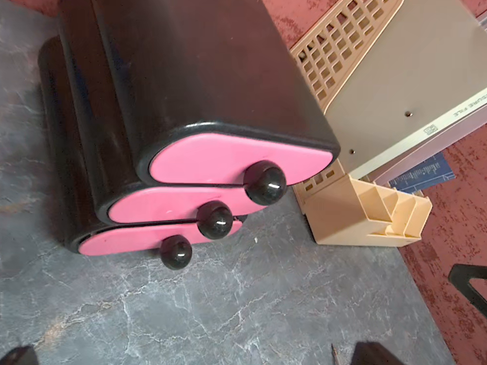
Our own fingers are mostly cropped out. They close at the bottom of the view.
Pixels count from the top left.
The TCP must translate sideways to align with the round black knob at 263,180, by 47 mm right.
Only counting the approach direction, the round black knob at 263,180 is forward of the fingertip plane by 140 mm.
